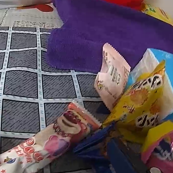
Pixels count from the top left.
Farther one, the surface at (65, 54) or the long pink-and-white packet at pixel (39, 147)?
Of the surface at (65, 54) and the long pink-and-white packet at pixel (39, 147), the more remote from the camera is the surface at (65, 54).
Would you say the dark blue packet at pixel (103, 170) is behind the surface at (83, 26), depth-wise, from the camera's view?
no
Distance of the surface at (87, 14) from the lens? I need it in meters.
Measured from the camera, the surface at (87, 14) is 0.305 m away.
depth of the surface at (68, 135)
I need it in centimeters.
Measured from the camera, the surface at (68, 135) is 11.6 cm away.
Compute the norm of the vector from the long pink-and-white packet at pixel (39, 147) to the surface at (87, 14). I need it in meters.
Between the long pink-and-white packet at pixel (39, 147) and the surface at (87, 14), the distance is 0.284 m.
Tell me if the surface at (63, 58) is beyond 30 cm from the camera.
no
